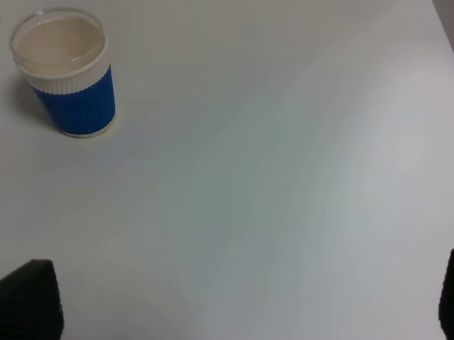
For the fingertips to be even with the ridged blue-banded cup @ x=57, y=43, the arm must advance 11.9in.
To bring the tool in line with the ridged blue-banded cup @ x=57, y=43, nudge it left.
